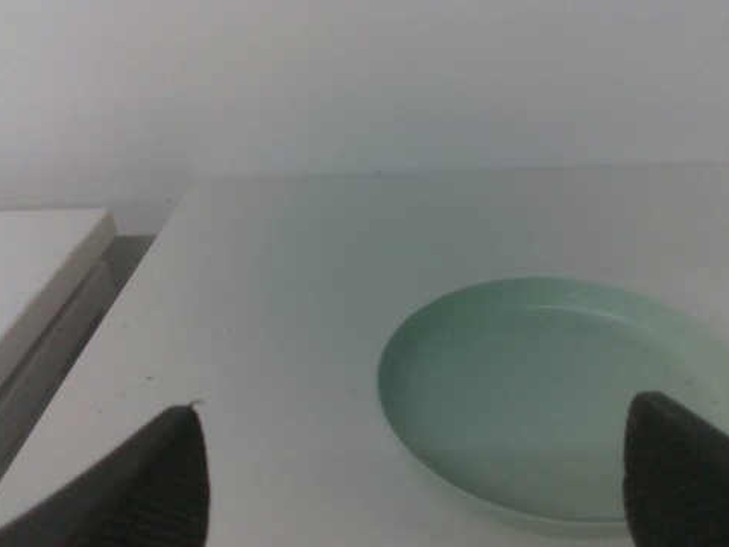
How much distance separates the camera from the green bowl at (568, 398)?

Around 36.4 cm

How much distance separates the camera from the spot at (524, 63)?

Around 57.2 cm

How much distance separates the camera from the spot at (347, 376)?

Around 39.4 cm

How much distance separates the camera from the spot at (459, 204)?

Around 57.6 cm

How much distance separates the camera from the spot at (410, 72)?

Around 58.0 cm

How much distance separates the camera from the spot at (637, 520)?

Around 11.3 cm

